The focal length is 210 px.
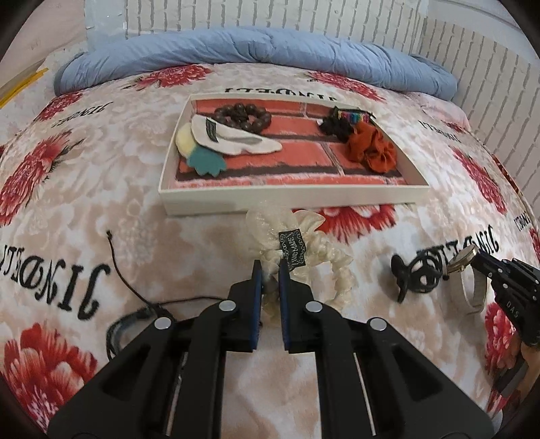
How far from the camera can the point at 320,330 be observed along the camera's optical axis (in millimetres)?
65

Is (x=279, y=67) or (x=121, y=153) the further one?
(x=279, y=67)

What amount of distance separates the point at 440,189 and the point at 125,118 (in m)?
0.613

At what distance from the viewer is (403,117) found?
47.8cm

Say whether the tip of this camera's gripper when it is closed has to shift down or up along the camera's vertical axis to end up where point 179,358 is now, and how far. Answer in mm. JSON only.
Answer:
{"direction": "down", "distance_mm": 18}

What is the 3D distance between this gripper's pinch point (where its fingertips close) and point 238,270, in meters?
0.045

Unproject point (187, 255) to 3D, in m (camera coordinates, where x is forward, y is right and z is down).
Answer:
(0.167, -0.071, 0.035)

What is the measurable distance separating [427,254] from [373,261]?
0.058 meters

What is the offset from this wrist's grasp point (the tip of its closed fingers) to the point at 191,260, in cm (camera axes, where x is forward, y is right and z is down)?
(3.4, -6.6, 0.4)

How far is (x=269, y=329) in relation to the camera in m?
0.138

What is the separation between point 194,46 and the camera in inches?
20.98

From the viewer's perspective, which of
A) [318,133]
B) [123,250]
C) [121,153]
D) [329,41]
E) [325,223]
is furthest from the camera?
[329,41]

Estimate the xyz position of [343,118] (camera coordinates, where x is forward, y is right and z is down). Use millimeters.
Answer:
(334, 133, -175)

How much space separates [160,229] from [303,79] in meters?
0.608

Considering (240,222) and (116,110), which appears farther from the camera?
(116,110)

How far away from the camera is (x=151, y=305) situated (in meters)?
0.131

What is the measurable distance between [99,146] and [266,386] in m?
0.389

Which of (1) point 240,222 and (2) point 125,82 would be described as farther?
(2) point 125,82

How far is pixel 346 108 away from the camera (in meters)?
0.365

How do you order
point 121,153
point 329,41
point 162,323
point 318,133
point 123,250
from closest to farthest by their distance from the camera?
point 162,323 → point 123,250 → point 121,153 → point 318,133 → point 329,41

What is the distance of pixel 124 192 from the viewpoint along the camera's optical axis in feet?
0.638

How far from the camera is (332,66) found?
2.098 ft

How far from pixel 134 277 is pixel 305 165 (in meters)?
0.228

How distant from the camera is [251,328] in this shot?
67mm

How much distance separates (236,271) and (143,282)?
0.080 m

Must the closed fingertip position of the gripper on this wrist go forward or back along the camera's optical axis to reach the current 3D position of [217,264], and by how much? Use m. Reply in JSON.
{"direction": "forward", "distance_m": 0.036}

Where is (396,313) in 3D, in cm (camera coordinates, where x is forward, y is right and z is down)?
(14.9, 11.5, 9.0)
